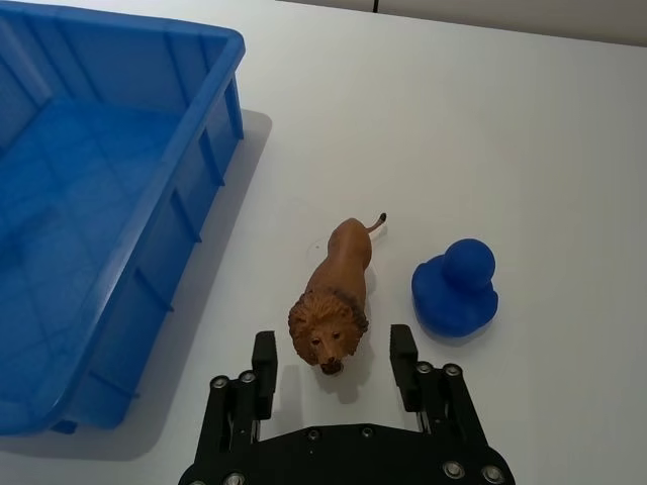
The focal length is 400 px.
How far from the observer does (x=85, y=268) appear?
232mm

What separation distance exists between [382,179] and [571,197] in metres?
0.132

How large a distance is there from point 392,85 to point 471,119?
7.2cm

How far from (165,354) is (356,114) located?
222 mm

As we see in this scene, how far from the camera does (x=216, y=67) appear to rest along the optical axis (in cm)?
22.8

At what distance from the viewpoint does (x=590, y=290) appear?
235mm

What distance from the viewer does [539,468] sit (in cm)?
18.1

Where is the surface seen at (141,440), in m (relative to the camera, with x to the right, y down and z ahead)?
(-0.085, 0.092, 0.185)

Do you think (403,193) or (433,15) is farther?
(433,15)

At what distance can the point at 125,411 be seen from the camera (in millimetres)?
189

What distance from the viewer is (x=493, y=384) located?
202 mm

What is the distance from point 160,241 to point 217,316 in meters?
0.052

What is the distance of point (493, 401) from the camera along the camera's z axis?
197 millimetres

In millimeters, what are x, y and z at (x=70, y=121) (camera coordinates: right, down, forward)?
(-189, -91, 297)

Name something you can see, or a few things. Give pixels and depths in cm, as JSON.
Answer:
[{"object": "box", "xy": [226, 45], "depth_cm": 23.9}, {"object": "blue doll", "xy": [458, 289], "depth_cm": 20.4}, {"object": "lion doll", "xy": [338, 293], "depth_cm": 16.7}]

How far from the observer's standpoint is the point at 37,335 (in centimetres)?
20.9

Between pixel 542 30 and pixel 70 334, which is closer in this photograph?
pixel 70 334

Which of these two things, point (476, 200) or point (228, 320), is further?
point (476, 200)
